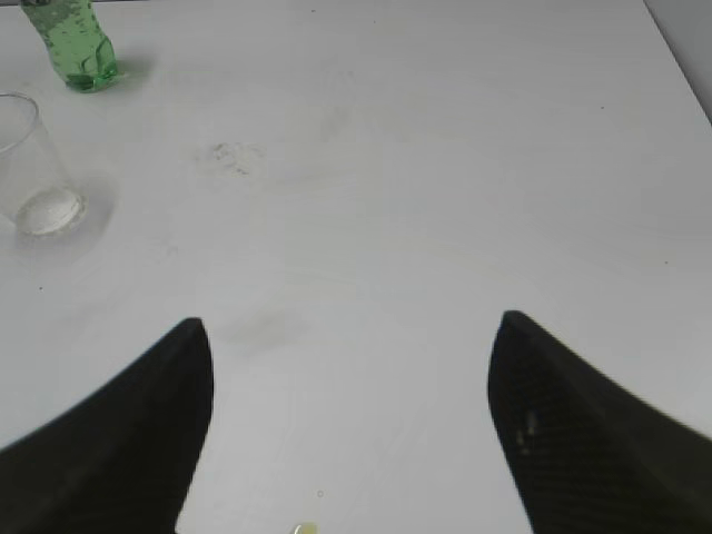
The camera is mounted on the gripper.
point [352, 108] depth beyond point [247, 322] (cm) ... 14
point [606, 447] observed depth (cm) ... 8
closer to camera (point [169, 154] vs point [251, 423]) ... point [251, 423]
